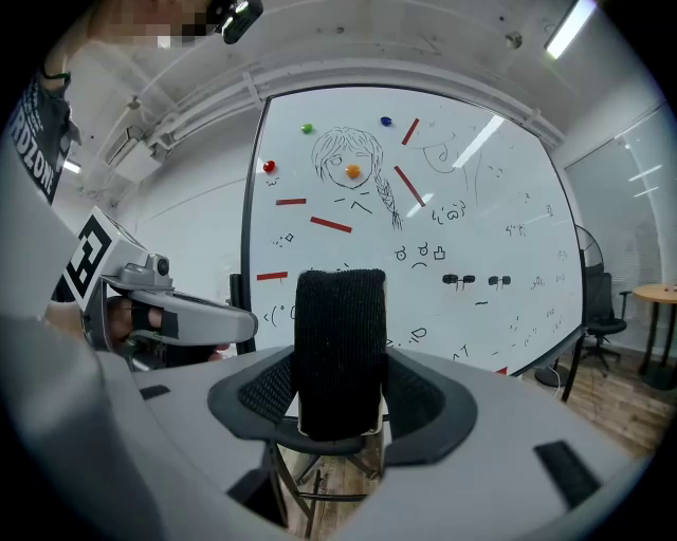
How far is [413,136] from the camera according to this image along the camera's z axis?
30.6 centimetres

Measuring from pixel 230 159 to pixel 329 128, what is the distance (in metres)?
1.816

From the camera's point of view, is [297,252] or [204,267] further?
[204,267]

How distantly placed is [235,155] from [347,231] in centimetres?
197.5

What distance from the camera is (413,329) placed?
0.881 ft

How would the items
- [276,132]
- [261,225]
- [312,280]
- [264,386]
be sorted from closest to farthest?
[264,386]
[312,280]
[261,225]
[276,132]

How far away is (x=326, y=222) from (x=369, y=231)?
3.28 inches

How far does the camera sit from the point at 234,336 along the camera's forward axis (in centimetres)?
11.3

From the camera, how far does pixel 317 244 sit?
290 millimetres

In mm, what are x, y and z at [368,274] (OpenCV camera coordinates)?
(18, 3, 99)

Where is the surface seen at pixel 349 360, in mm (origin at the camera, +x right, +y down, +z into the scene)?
(6, 55, 87)

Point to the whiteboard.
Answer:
[509,201]

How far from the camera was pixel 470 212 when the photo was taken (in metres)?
0.283

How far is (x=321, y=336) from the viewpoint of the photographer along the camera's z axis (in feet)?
0.294

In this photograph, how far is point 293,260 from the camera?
0.290 metres

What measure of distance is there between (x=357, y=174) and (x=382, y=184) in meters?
0.055

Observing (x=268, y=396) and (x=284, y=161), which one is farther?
(x=284, y=161)

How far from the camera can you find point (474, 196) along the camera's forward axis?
0.939ft

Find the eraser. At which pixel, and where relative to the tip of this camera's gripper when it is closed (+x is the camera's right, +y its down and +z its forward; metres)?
(340, 348), offset (0.007, -0.006, -0.019)
